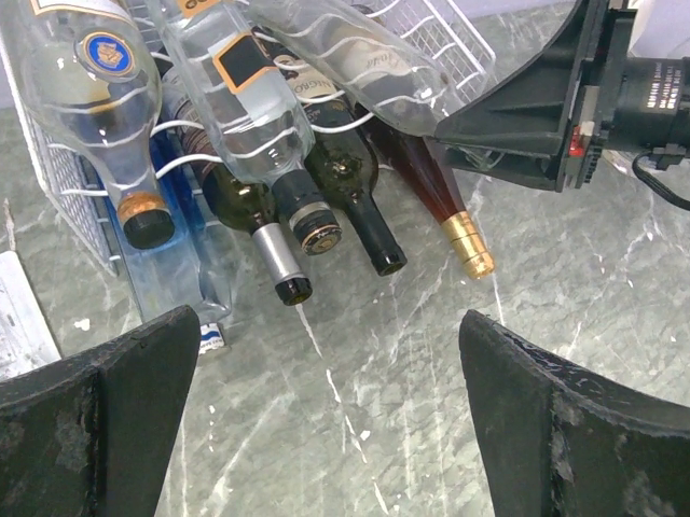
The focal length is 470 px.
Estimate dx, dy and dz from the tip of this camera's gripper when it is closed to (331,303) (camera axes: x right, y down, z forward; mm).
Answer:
(-7, 24, 289)

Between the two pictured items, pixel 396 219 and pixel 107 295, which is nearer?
pixel 107 295

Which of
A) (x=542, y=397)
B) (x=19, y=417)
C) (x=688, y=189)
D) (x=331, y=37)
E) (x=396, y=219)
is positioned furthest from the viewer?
(x=688, y=189)

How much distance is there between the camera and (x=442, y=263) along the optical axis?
473mm

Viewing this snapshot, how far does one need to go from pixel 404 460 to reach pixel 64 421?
351mm

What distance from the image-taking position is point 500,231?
501 mm

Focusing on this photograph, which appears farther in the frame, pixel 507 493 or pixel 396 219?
pixel 396 219

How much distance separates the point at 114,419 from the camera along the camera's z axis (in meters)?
0.093

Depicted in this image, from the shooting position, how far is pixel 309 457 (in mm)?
376

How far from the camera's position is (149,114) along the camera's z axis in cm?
31.8

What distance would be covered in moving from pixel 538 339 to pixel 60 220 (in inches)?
18.60

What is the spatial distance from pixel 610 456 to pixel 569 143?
0.252 m

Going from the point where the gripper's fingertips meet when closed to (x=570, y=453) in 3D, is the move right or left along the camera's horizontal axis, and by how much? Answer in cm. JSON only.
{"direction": "right", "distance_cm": 4.3}

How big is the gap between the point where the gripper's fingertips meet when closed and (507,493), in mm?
71

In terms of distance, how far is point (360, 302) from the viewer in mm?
443

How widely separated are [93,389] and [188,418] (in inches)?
12.65

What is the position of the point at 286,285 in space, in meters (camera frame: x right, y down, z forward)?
(-0.048, 0.023, 0.383)

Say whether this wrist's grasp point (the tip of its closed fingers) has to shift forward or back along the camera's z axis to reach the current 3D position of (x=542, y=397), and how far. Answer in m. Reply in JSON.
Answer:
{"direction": "back", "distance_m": 0.062}

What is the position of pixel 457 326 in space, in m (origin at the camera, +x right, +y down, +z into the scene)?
(0.108, 0.065, 0.443)

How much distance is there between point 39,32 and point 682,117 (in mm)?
400

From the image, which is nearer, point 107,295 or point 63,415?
point 63,415

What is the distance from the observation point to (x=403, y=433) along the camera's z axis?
0.393 m

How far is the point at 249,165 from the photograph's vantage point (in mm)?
315

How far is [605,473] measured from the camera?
67mm

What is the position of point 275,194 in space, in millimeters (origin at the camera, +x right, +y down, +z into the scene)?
(-46, -43, 311)

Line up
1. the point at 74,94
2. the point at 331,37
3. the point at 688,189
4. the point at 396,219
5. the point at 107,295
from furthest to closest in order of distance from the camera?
the point at 688,189, the point at 396,219, the point at 107,295, the point at 331,37, the point at 74,94
